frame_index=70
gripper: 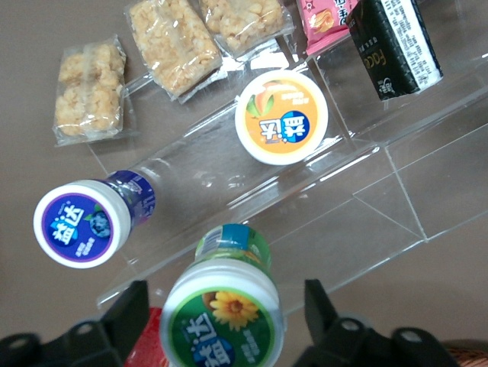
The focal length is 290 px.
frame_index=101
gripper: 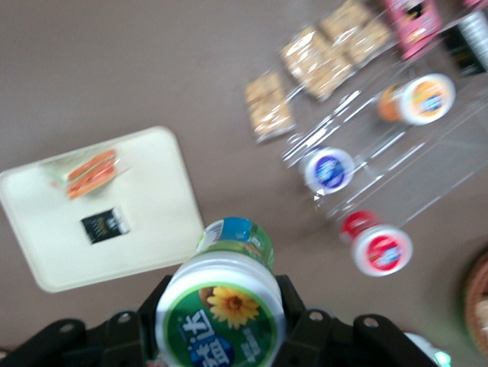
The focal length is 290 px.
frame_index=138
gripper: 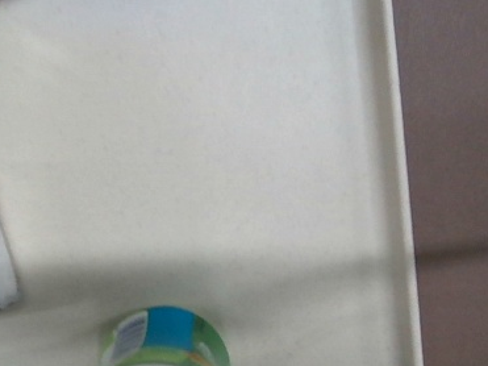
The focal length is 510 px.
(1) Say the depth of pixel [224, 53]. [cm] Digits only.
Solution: 19.6
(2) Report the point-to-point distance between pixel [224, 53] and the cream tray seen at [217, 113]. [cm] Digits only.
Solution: 2.3
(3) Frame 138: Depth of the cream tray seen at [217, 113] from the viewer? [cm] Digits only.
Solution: 19.7
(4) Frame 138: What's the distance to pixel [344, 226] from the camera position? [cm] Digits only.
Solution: 20.3
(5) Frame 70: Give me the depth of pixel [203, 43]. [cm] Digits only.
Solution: 27.6
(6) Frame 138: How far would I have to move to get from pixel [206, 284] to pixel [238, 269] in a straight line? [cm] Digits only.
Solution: 1.4
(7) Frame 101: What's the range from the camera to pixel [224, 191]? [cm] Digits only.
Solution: 56.4
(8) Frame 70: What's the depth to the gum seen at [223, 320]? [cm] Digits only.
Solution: 12.2
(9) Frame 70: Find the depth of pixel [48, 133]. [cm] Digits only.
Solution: 34.5
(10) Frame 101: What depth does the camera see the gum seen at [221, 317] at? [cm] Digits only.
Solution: 11.5
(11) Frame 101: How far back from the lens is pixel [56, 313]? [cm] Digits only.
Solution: 64.4
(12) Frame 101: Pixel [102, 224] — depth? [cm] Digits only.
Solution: 59.1
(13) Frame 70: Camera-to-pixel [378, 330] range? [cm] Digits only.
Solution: 37.9
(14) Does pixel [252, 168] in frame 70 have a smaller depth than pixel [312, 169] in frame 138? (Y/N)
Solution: N
